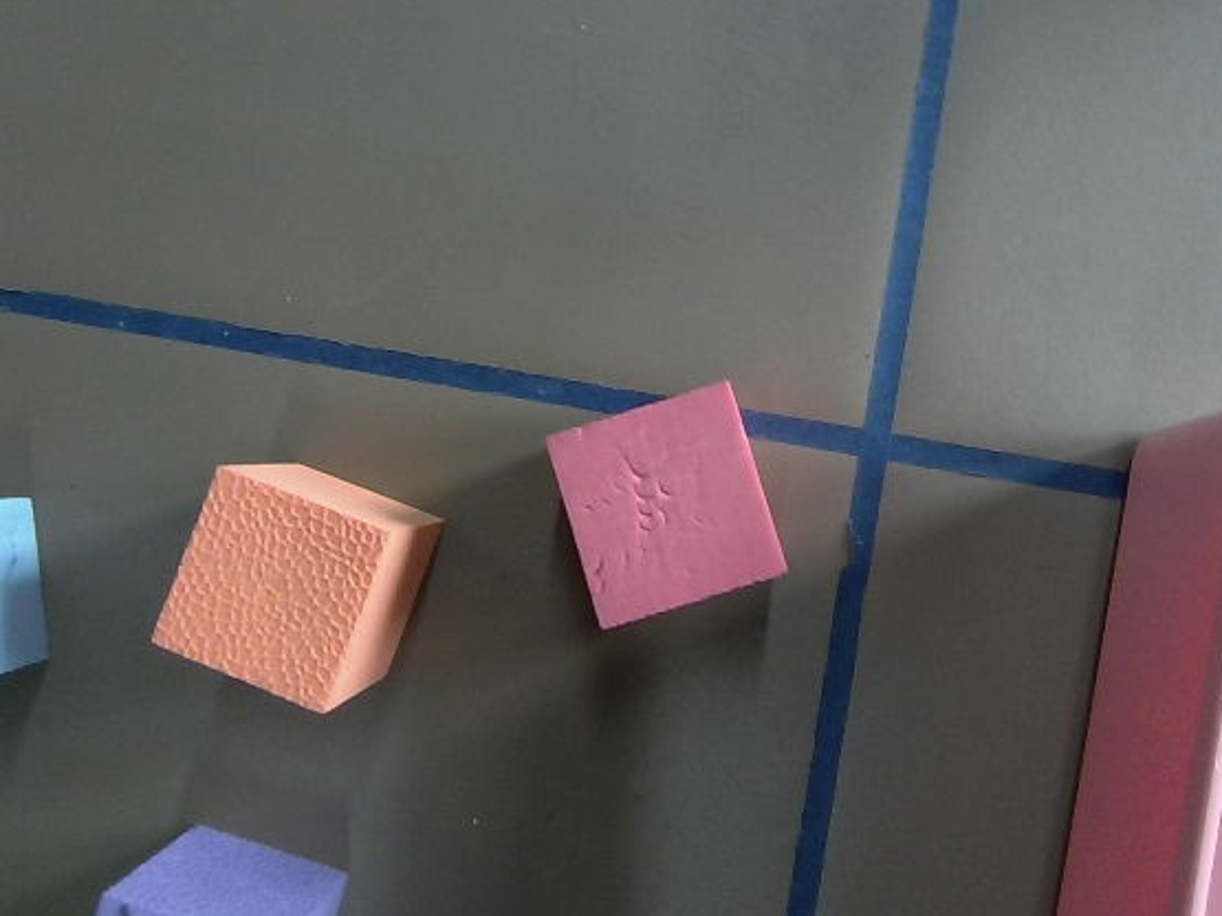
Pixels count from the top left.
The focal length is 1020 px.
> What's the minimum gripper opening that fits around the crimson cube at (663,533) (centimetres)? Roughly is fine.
around 6 centimetres
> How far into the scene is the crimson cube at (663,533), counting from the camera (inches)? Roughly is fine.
around 12 inches
